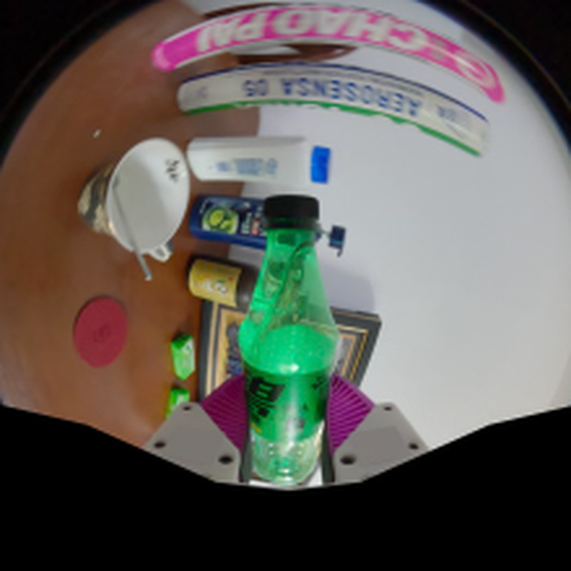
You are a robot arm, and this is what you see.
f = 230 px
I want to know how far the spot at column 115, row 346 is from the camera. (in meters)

0.225

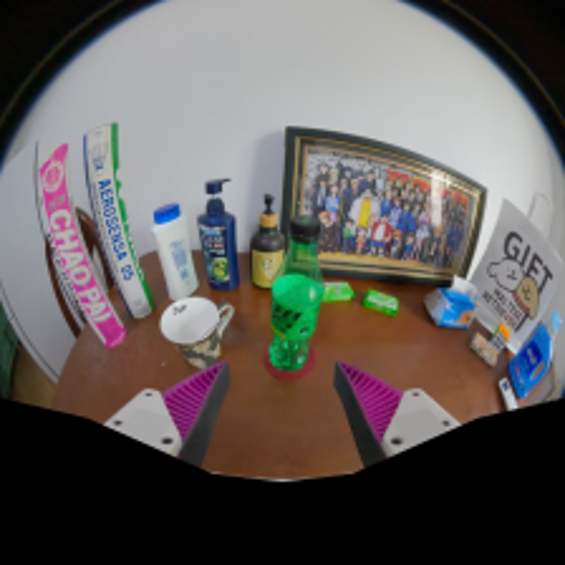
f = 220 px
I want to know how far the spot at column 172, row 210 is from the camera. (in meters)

0.360

